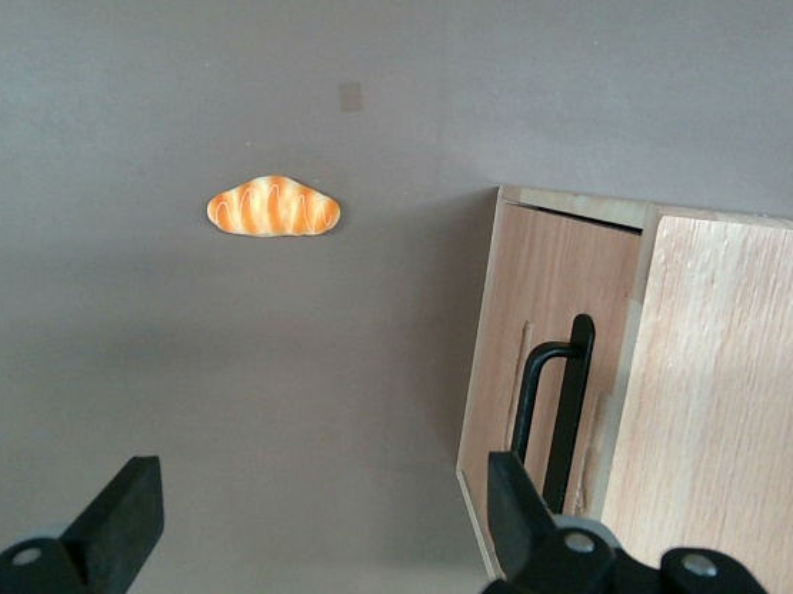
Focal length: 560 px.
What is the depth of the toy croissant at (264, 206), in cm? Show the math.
True span ≈ 13.6 cm
Edges: (207, 206), (339, 206)
Span in the image = 339 − 207 = 132 px
Distance from the camera = focal length × true span ÷ span in the image = 560 × 13.6 ÷ 132 = 57.7 cm
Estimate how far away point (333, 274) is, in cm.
61.4
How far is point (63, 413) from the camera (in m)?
0.636
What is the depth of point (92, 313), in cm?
61.7
